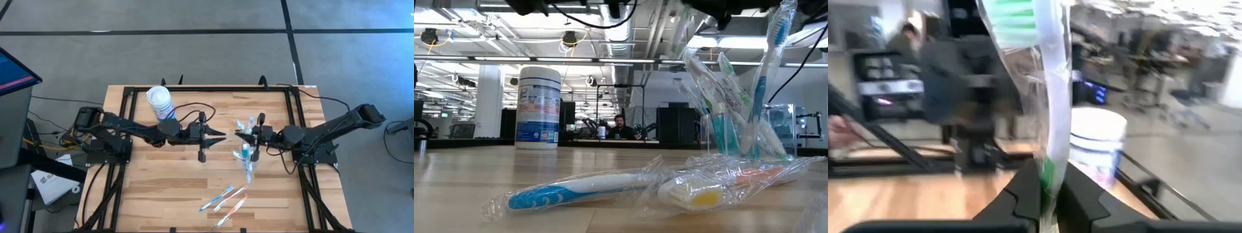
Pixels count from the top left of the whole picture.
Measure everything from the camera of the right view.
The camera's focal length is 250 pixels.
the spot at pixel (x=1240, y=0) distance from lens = 4.64 m
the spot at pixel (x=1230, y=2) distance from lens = 4.71 m
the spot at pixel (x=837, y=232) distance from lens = 0.42 m
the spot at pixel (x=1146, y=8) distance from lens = 5.26 m
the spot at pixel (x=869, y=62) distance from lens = 0.20 m
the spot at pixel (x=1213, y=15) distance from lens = 4.85 m
